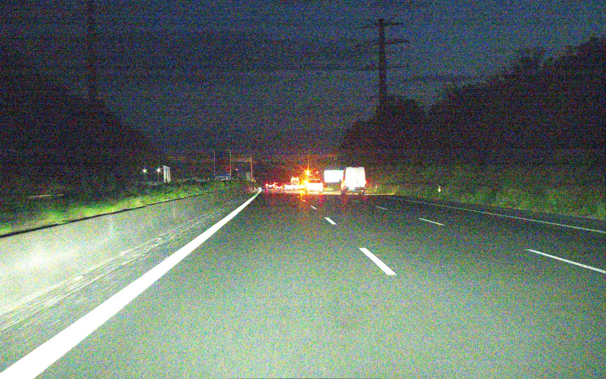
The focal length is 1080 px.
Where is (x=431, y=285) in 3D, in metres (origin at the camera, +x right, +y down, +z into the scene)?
(1.84, 1.40, 15.17)

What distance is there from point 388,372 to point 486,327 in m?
2.90

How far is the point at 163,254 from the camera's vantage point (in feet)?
67.6

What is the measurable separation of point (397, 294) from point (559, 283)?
281 centimetres

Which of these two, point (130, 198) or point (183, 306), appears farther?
point (130, 198)

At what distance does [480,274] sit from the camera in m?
17.0

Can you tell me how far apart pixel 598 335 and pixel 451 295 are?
360 cm

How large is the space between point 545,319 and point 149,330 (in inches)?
168

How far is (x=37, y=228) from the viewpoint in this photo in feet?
48.7

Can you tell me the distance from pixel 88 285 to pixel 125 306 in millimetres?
2520

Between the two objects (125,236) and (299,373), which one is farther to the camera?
(125,236)

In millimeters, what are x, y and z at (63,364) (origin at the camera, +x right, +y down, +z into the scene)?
(-1916, 1432, 8717)

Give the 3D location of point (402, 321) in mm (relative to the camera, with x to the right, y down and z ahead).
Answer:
(1076, 1428, 11481)

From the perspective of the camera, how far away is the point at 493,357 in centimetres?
931

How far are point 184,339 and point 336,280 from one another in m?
5.90

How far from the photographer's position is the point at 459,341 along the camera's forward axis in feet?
33.3

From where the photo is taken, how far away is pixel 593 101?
64.8 metres

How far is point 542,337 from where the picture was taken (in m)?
10.4

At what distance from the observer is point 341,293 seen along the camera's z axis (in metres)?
14.4

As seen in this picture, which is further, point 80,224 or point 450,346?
point 80,224

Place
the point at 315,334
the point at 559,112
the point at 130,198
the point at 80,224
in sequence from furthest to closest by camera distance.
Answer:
the point at 559,112 > the point at 130,198 > the point at 80,224 > the point at 315,334

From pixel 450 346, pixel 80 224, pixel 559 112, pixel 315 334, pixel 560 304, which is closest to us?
pixel 450 346

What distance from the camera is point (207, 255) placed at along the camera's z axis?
20.7 m
